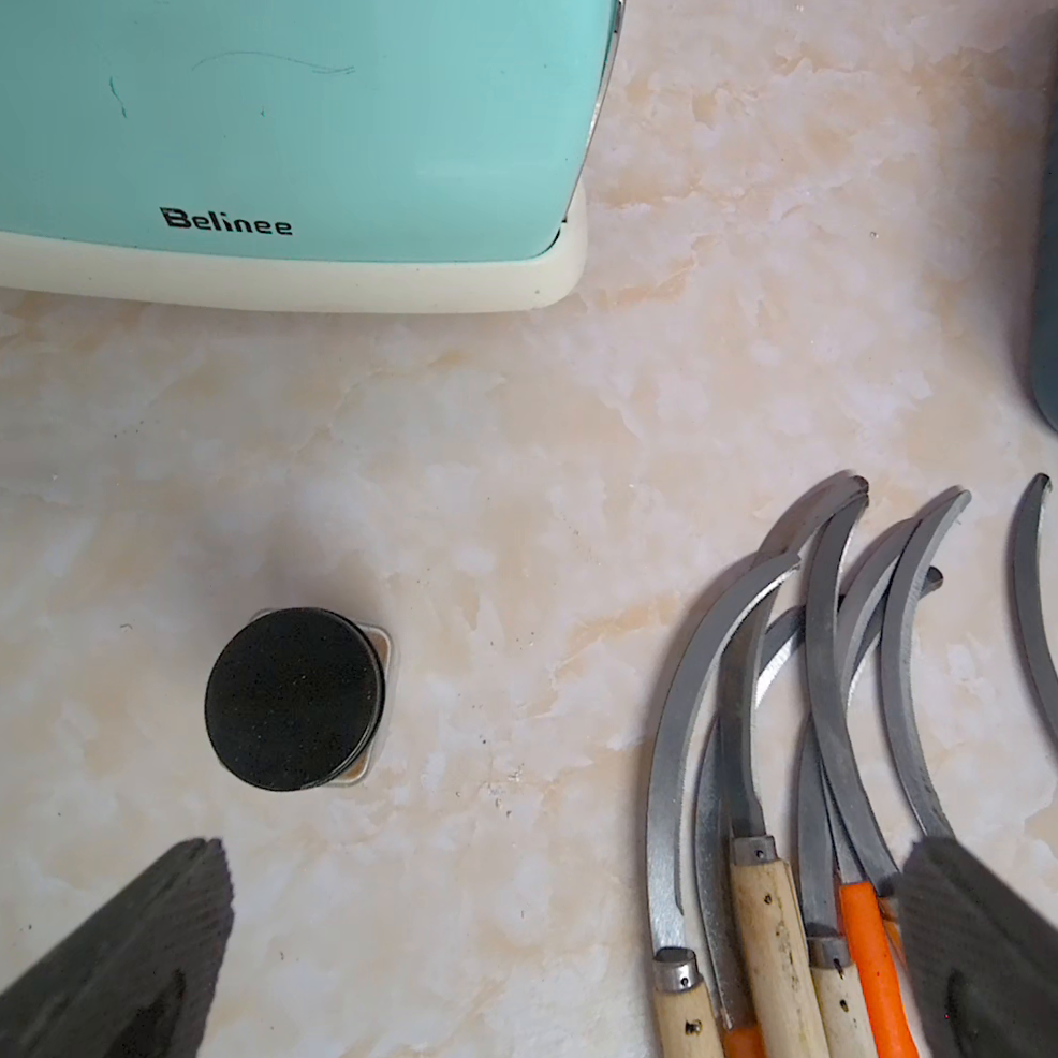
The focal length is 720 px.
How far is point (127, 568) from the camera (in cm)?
27.3
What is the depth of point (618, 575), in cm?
31.3
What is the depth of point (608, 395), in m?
0.334
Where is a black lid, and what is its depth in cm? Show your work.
Location: (294, 693)
Edges: (205, 699), (382, 699)
Size in the image = 382 - 205 = 177 px
Real size ≈ 4.2 cm
Depth = focal length · real size / size in the image = 720 · 4.2 / 177 = 17.1 cm
